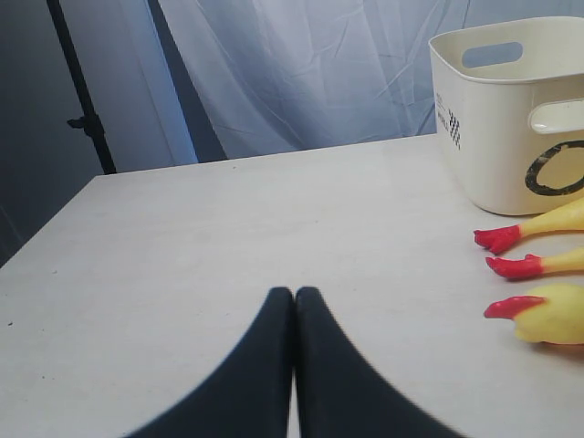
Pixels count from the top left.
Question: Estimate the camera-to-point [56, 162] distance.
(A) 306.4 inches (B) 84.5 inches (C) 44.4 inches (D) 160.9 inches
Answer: C

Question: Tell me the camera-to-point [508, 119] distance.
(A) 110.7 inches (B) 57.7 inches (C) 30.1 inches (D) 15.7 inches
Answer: D

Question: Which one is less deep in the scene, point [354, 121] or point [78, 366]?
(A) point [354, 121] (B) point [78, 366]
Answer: B

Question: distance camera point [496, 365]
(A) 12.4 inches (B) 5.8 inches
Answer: A

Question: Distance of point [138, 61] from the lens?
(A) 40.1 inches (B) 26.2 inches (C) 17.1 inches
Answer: A

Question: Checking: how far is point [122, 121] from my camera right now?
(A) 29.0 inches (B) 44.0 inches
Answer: B

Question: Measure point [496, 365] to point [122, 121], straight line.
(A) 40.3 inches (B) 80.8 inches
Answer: A

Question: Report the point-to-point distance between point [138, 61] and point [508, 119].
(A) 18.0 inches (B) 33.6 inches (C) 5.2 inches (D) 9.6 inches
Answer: B

